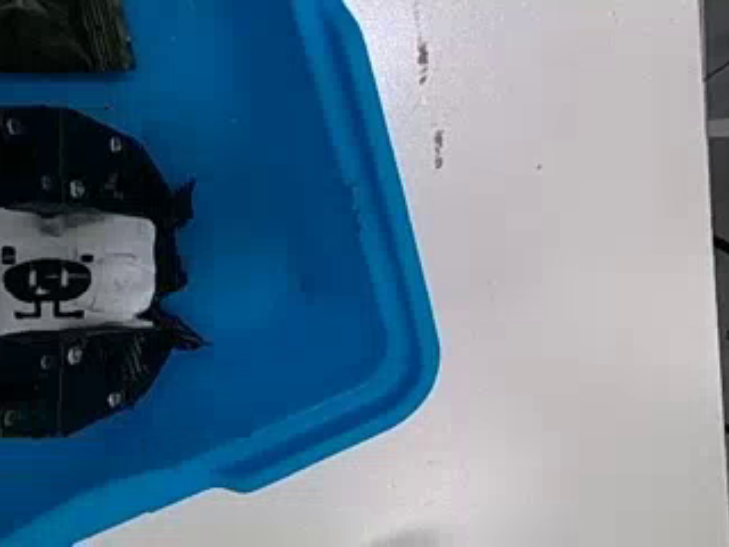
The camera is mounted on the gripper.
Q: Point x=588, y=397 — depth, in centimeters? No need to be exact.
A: Close to 28 cm.
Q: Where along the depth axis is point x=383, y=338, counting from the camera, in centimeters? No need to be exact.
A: It's roughly 16 cm from the lens.
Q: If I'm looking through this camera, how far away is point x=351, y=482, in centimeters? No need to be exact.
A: Roughly 25 cm from the viewpoint.
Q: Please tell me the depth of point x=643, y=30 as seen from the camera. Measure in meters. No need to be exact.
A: It's about 0.23 m away.
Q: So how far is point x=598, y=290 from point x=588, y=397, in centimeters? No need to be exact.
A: approx 6 cm
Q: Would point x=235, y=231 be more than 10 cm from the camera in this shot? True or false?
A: true
